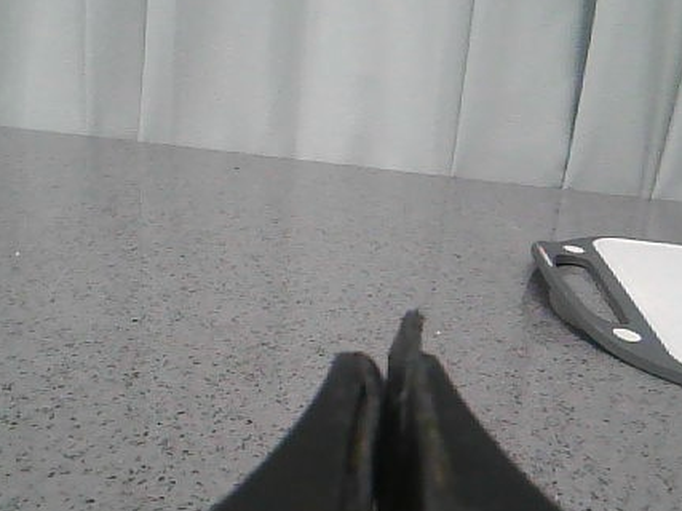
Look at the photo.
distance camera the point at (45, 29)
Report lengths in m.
0.763 metres
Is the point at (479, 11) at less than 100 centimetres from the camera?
yes
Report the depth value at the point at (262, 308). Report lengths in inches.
17.1 inches
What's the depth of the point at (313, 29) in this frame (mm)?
747 millimetres
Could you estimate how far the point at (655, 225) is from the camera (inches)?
26.5 inches
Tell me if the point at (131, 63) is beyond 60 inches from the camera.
no
